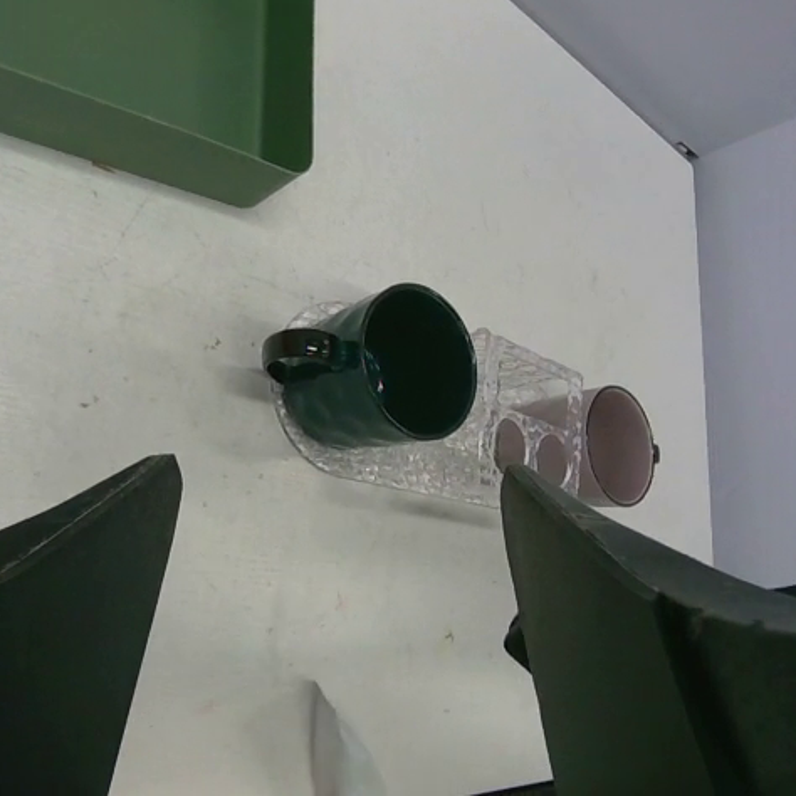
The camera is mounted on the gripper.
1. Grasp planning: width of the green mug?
8.0 cm
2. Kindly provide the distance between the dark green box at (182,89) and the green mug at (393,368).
21.3 cm
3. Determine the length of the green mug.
11.6 cm
